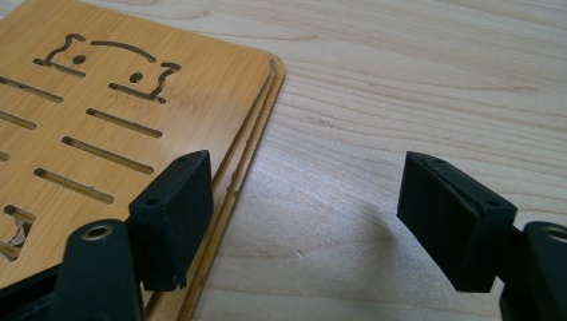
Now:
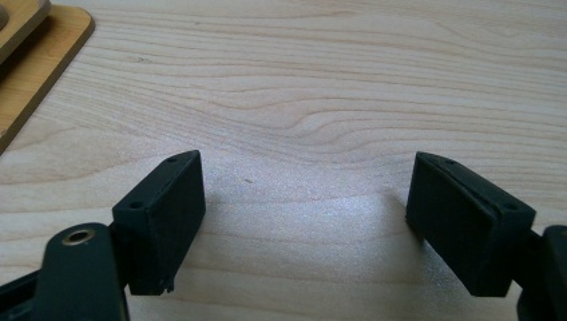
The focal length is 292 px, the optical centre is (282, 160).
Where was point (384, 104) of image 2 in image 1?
out of view
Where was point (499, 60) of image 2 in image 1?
out of view
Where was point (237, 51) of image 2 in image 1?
[420, 123]
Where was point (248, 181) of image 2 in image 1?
hidden
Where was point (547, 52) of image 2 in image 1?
out of view
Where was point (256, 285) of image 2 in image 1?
out of view
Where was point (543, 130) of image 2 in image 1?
out of view
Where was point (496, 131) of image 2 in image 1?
out of view
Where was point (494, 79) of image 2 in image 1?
out of view
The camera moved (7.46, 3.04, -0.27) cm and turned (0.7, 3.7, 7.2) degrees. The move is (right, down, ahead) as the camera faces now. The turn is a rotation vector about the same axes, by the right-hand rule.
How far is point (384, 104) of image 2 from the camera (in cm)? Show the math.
Same point in image 1: out of view, so can't triangulate
Depth: about 12.6 cm
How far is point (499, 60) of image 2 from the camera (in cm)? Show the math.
Same point in image 1: out of view, so can't triangulate
Depth: about 14.0 cm
